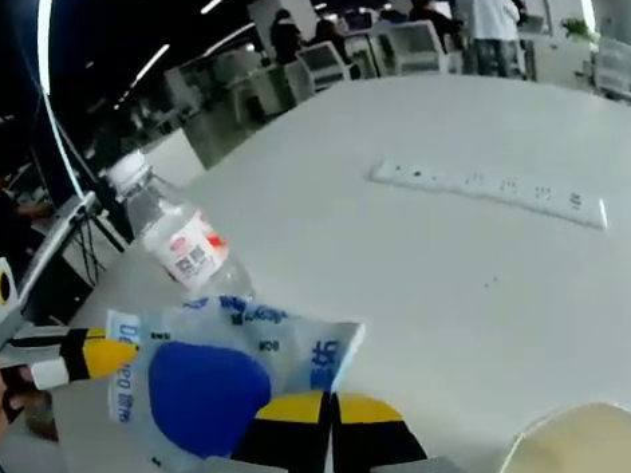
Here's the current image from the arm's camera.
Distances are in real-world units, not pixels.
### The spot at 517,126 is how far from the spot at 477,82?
32.5 cm

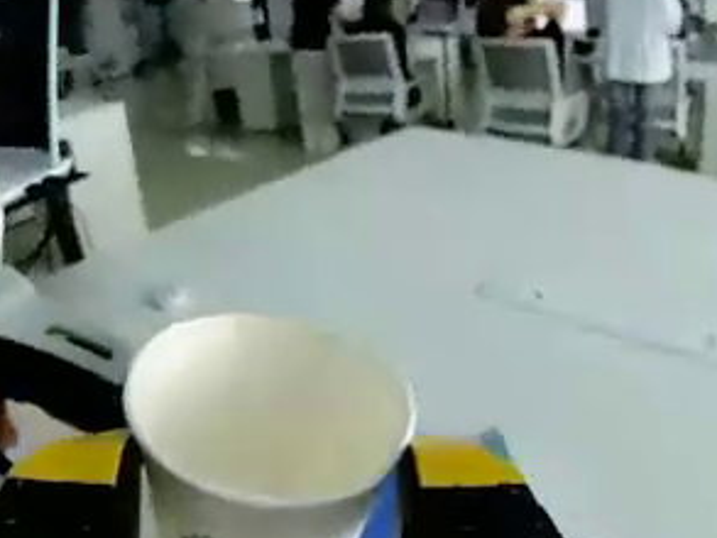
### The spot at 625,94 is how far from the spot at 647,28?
38.2 cm

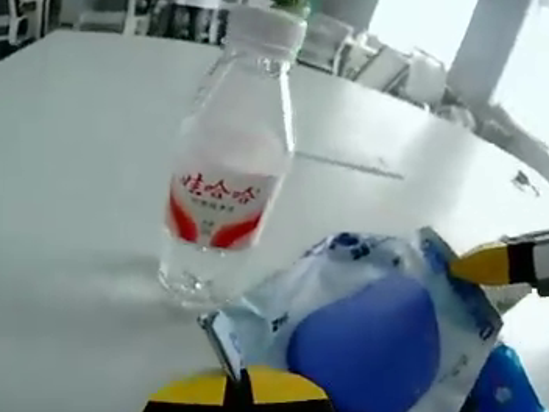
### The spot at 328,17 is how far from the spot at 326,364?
334.9 cm

